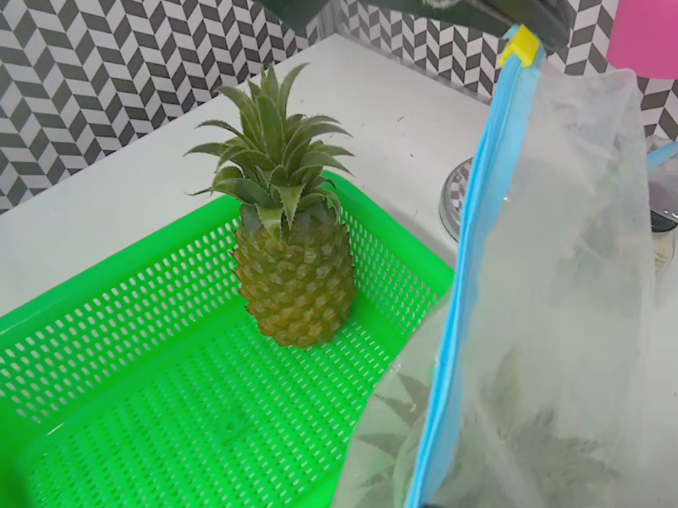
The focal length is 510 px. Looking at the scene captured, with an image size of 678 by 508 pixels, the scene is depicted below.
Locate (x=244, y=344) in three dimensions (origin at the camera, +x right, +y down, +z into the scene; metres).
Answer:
(-0.082, 0.076, 0.469)

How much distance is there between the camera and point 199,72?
77.2 centimetres

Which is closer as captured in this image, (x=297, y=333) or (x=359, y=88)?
(x=297, y=333)

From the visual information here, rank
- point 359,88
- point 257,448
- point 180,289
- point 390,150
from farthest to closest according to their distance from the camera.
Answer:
point 359,88 → point 390,150 → point 180,289 → point 257,448

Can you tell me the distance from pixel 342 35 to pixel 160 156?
0.370 meters

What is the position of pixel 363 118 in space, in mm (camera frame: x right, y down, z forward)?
(37, -172, 696)

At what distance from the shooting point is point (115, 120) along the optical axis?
0.717 metres

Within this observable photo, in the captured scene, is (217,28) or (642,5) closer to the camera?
(642,5)

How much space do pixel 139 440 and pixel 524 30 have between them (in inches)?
15.69

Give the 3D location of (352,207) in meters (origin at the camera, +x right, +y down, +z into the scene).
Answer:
(0.014, -0.036, 0.419)

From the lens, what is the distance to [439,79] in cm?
74.1

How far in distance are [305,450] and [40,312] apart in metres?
0.224

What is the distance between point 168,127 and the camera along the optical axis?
70.2 cm

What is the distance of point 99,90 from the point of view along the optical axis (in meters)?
0.683

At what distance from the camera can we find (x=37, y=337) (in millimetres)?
405

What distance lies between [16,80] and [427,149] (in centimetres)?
49.4

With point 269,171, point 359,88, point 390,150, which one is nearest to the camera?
point 269,171

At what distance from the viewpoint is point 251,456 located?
40.3 cm

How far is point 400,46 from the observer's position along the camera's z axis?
0.765 metres

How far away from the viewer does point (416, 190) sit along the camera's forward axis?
595 mm

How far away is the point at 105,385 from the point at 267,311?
0.159m

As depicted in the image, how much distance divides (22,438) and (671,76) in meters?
0.590

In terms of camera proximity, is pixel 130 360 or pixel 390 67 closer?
pixel 130 360
